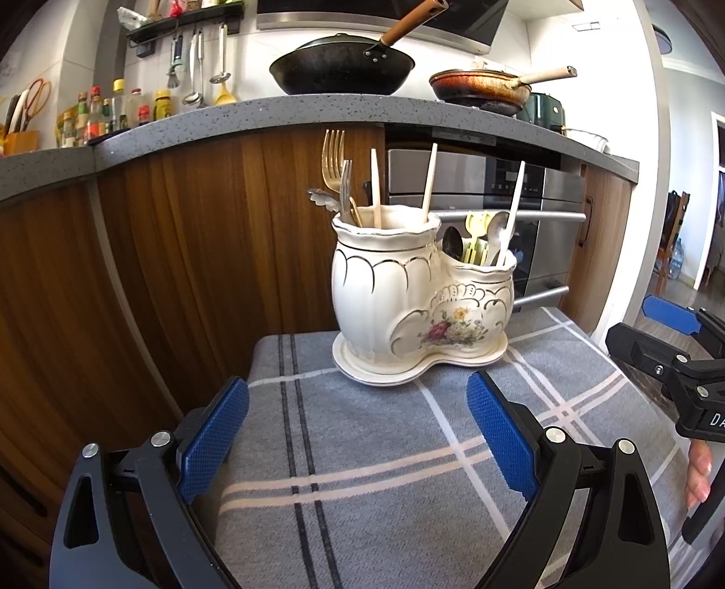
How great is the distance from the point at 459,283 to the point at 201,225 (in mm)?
363

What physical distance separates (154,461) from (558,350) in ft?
1.250

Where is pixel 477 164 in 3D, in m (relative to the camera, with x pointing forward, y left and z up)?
(0.464, -0.211, 0.241)

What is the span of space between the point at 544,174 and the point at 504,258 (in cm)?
46.0

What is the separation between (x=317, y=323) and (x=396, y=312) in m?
0.322

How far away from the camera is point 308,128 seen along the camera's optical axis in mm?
360

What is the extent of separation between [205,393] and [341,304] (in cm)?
45.5

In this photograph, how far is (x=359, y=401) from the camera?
0.816 feet

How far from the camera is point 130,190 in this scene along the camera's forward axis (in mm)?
306

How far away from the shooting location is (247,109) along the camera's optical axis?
0.299 meters

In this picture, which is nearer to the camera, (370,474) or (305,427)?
(370,474)

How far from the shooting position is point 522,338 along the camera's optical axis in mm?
320

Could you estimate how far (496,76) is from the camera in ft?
1.776

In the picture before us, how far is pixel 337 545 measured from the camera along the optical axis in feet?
0.434

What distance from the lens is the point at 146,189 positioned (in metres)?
0.317

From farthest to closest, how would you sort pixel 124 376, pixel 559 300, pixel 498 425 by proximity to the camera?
pixel 559 300
pixel 124 376
pixel 498 425

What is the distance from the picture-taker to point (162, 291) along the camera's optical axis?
392mm

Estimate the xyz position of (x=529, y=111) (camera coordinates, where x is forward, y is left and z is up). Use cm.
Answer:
(87.1, -69.6, 76.5)

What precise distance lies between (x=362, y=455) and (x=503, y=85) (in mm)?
861

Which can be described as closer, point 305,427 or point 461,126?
point 305,427

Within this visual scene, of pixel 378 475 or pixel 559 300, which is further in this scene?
pixel 559 300

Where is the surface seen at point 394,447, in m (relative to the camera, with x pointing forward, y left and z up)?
(0.205, -0.025, -0.121)

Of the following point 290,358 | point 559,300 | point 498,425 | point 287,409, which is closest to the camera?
point 498,425
